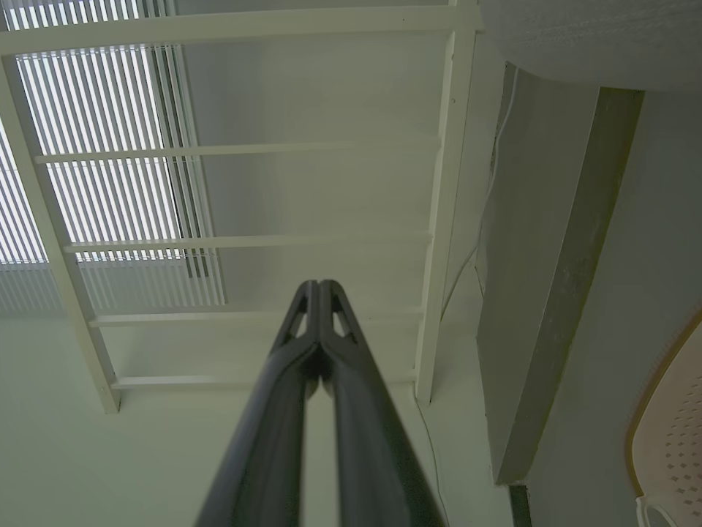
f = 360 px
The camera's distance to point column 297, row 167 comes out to 94.2 centimetres.
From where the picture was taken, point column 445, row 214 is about 74.9 centimetres away.
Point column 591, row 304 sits 68.5 centimetres from the camera.
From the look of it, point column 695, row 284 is 49.5 centimetres from the camera.
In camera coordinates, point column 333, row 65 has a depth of 85.2 centimetres.
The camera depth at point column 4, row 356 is 93.8 centimetres.
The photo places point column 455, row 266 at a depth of 106.2 centimetres.
